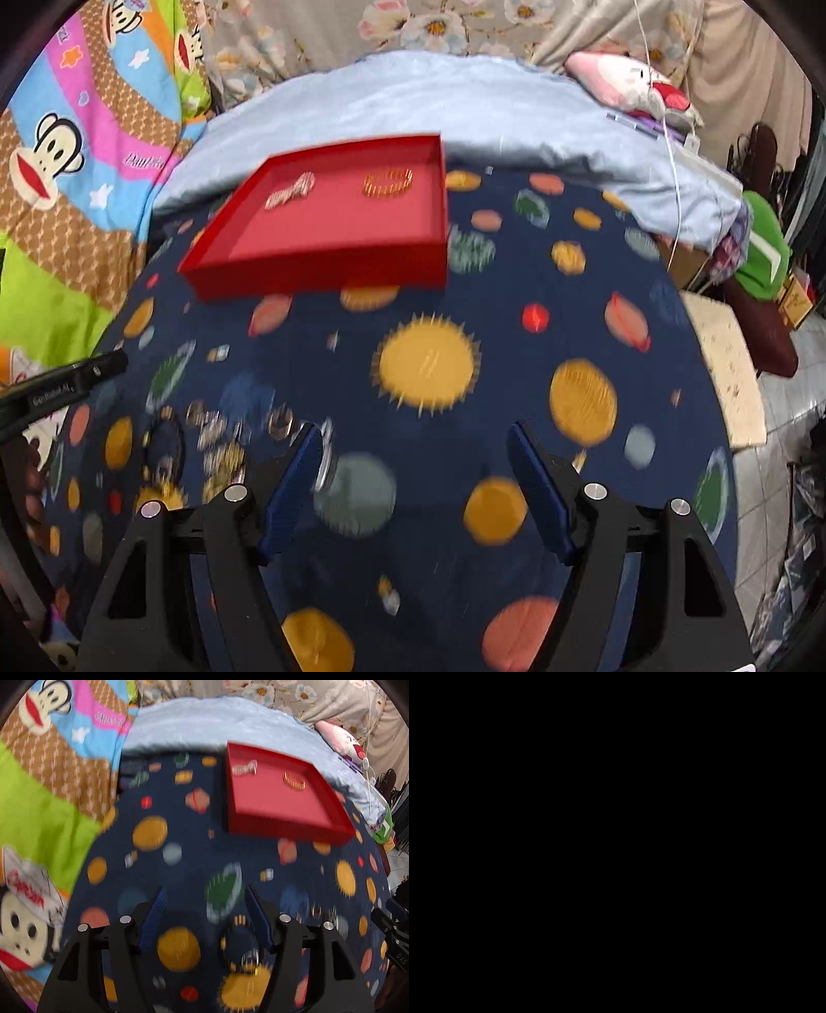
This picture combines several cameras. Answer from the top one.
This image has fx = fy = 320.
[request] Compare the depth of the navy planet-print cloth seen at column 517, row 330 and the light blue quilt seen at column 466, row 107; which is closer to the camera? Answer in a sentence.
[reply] Pretty sure it's the navy planet-print cloth.
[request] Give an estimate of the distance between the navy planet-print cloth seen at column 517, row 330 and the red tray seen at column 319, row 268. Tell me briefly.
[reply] About 15.5 centimeters apart.
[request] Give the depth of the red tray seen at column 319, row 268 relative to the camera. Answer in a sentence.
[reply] It's about 23.1 centimeters away.
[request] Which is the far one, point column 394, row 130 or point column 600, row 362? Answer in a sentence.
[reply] Point column 394, row 130 is farther.
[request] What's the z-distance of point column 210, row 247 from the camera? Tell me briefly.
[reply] Somewhere near 27.0 centimeters.
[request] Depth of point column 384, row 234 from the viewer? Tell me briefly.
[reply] Roughly 29.4 centimeters from the viewpoint.
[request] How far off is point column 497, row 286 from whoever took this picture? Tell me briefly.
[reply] Maybe 24.7 centimeters.
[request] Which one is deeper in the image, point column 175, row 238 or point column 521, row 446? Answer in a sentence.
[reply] My answer is point column 175, row 238.
